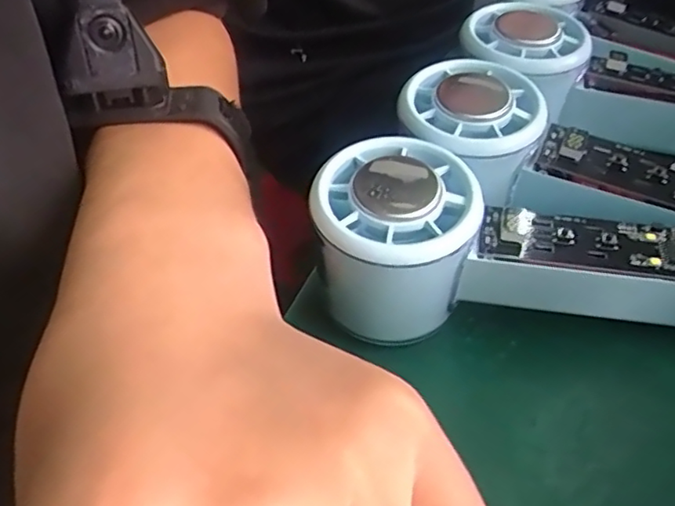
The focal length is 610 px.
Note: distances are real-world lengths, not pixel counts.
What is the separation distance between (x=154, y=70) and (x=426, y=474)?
6.42 inches

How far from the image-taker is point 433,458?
0.411 ft

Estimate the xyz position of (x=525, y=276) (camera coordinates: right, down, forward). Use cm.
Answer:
(6.7, 0.8, 21.3)

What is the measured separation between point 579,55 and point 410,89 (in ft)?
0.278

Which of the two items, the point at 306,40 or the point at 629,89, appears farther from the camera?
the point at 306,40

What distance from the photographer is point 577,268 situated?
0.206 meters

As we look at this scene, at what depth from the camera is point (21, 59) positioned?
7.69 inches

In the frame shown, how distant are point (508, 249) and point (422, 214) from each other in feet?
0.118

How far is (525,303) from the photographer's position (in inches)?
8.87

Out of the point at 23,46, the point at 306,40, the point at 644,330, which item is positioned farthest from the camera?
the point at 306,40

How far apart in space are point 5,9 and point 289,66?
0.452 m

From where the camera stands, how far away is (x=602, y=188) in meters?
0.229

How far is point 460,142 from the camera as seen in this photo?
0.224m

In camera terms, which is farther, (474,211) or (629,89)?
(629,89)

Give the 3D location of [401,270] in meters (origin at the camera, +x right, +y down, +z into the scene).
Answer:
(0.020, 0.006, 0.192)

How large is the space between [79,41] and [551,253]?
0.172 meters

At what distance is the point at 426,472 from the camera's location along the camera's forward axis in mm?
124

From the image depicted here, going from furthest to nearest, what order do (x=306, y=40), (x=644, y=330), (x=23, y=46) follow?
(x=306, y=40)
(x=644, y=330)
(x=23, y=46)

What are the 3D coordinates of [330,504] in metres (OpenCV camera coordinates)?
(-0.001, 0.044, 0.108)

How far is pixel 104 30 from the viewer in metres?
0.205

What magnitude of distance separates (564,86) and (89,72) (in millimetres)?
197

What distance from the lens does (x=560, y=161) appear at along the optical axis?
23.3cm
